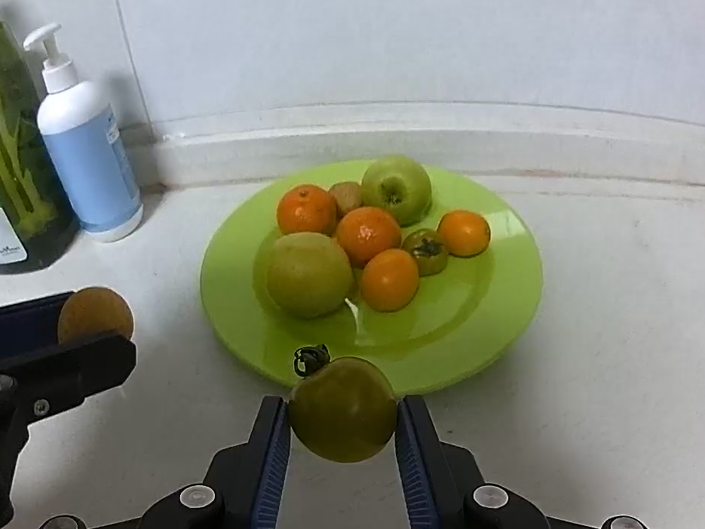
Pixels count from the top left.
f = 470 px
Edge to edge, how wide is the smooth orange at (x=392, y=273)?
0.035 meters

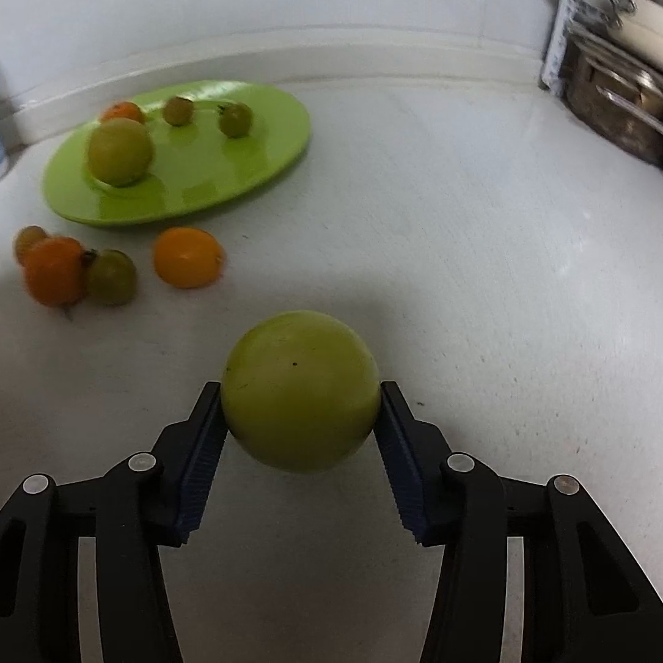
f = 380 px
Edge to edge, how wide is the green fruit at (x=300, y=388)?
0.045 meters

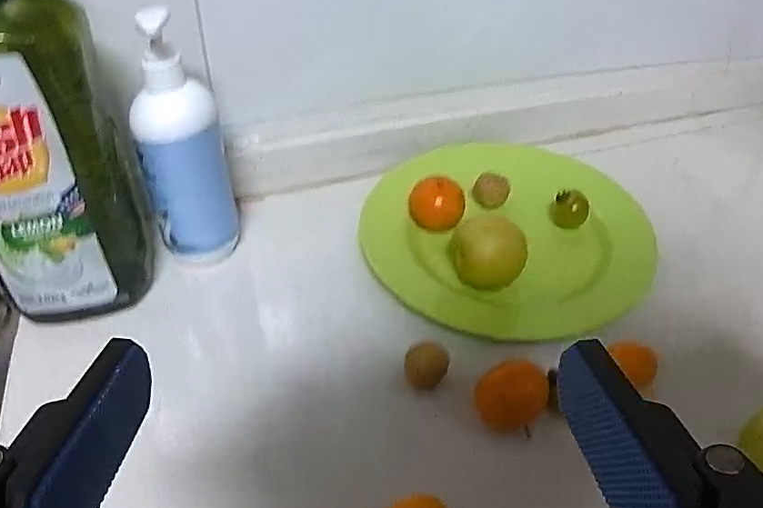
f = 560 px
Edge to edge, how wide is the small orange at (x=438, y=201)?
0.042 meters

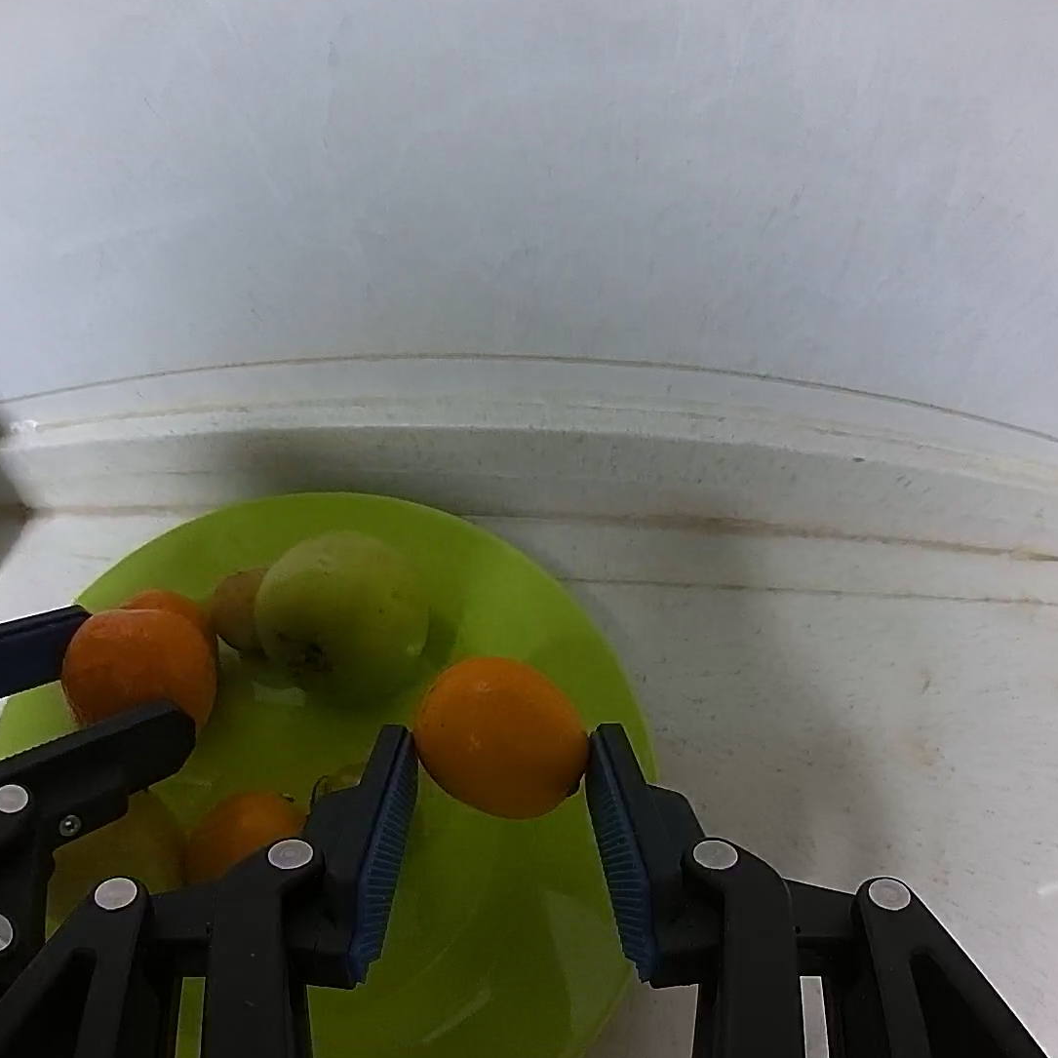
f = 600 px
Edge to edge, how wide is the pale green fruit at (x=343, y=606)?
0.049 meters

